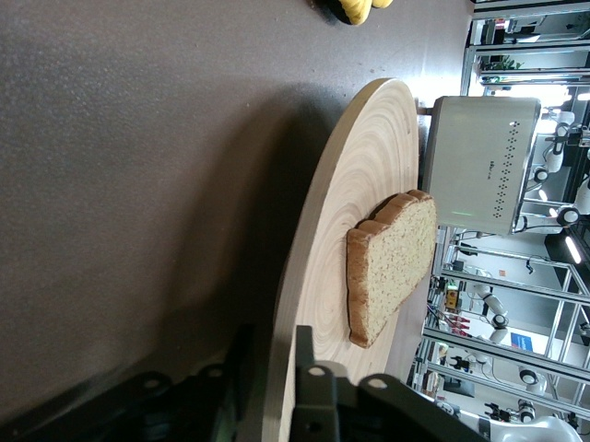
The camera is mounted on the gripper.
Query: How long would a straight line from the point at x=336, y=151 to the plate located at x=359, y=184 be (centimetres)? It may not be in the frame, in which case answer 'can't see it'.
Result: 12.4 cm.
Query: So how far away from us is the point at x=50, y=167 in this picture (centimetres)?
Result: 9.1 cm.
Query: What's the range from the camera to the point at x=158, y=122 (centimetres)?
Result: 11.9 cm.
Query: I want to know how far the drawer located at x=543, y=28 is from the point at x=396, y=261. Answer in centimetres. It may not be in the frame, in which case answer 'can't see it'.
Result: can't see it
